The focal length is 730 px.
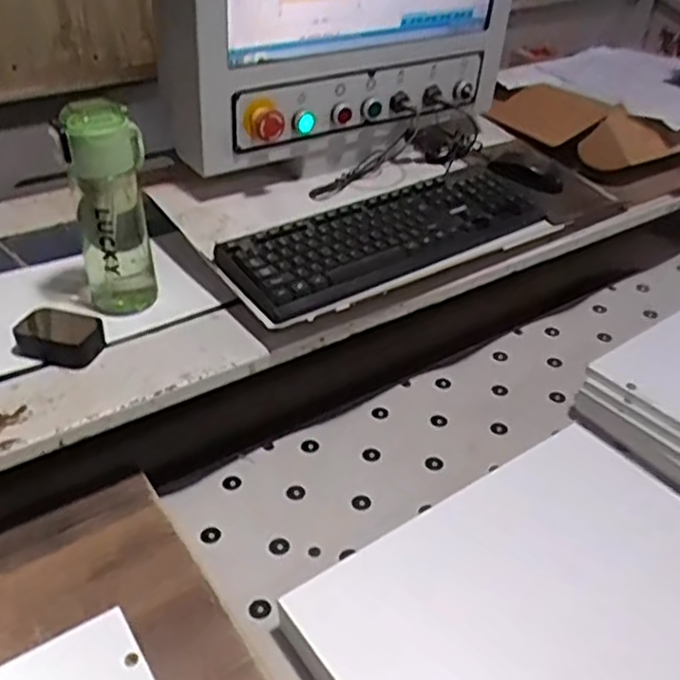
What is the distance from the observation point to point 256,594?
67.7cm

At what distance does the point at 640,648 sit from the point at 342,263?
1.597 feet

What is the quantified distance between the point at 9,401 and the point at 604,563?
0.589 metres

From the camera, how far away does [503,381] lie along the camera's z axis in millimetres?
928

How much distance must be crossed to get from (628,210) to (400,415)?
0.449m

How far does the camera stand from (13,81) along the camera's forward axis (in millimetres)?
1779

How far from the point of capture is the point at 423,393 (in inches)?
35.72

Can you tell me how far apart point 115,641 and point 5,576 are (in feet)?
0.452

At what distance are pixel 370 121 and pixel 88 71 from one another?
3.787 feet

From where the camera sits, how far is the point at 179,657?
2.068ft

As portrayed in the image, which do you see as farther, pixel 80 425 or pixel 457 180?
pixel 457 180

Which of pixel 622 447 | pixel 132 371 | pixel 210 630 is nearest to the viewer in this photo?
pixel 210 630

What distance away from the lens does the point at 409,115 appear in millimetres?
1001

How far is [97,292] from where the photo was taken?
81.0 cm

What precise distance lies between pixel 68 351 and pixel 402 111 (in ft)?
1.857

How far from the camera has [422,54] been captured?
817 millimetres

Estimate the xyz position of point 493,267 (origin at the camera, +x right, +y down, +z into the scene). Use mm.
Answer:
(189, -89, 896)

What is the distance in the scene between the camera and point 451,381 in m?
0.926

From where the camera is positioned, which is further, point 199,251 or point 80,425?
point 199,251

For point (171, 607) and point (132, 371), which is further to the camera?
point (132, 371)

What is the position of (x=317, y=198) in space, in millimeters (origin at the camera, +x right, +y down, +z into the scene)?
(-29, -185, 955)

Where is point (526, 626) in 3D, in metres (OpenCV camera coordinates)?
(0.180, 0.276, 0.701)

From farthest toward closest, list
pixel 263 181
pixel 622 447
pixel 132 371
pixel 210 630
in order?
pixel 263 181 → pixel 622 447 → pixel 132 371 → pixel 210 630
